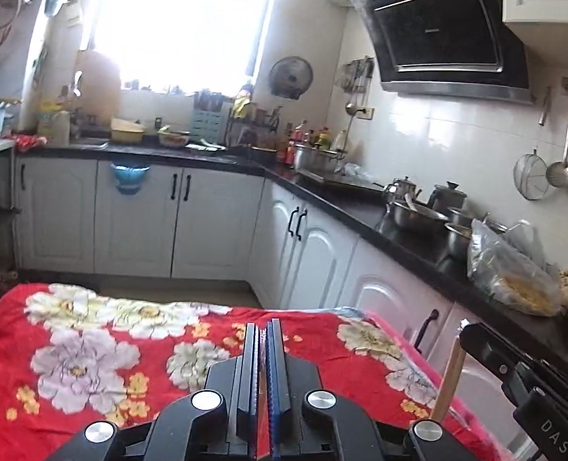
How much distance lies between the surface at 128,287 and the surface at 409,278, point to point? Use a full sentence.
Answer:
The surface at 409,278 lies at a distance from the surface at 128,287 of about 4.4 ft.
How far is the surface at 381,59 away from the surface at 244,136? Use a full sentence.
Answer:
From the surface at 381,59 to the surface at 244,136 it is 3.1 ft.
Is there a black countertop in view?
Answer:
Yes.
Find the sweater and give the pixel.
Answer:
I'd need a view that shows the sweater, and this one doesn't.
